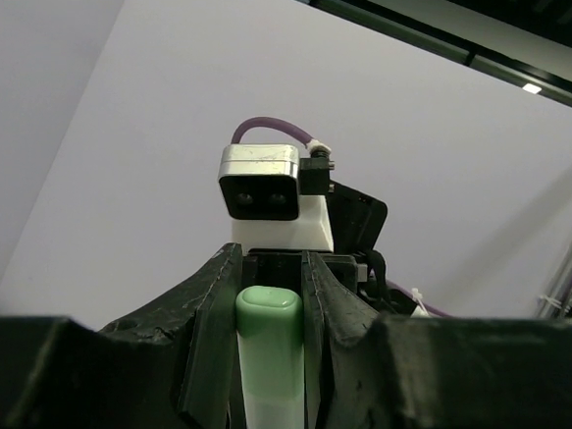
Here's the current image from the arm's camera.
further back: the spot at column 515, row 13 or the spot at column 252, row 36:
The spot at column 515, row 13.
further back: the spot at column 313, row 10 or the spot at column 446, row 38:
The spot at column 446, row 38.
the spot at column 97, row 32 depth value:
0.784 m.
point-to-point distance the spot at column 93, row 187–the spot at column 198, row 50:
0.360 m.
